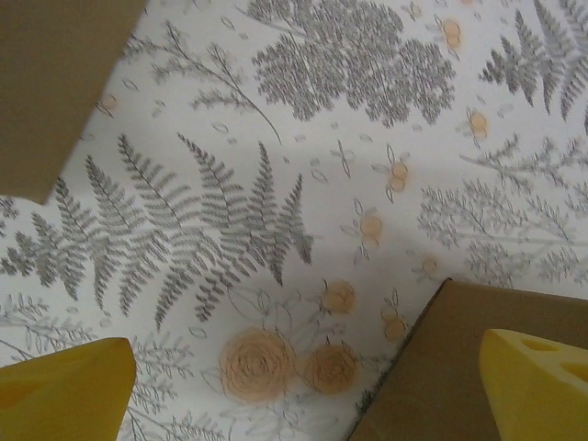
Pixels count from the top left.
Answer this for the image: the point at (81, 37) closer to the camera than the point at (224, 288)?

yes

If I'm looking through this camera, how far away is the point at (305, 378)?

I'd say 7.7in.

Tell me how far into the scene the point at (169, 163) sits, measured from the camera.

Approximately 7.5in.

